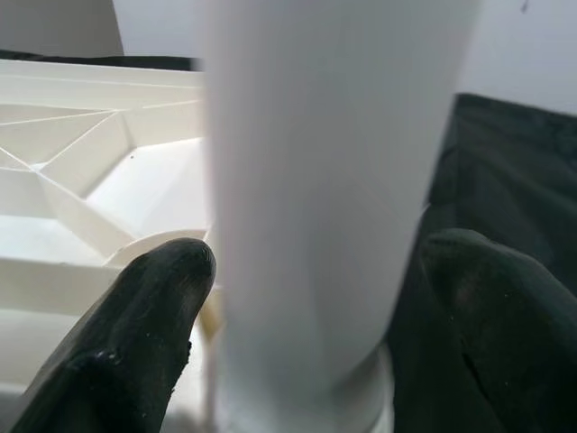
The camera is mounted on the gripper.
### How far is pixel (136, 345) from where the picture was taken?
The camera is 62 millimeters from pixel (136, 345).

### does pixel (140, 356) sit further than 44 millimeters away from the lens
(Y/N)
Y.

### Please report the distance between the lens and pixel (131, 306).
The camera is 63 millimeters from pixel (131, 306).

### Straight-line distance, pixel (306, 265) to pixel (140, 356)?
roughly 36 millimeters

### Could you estimate how far pixel (306, 265) is from the camera?
79 millimeters or so.

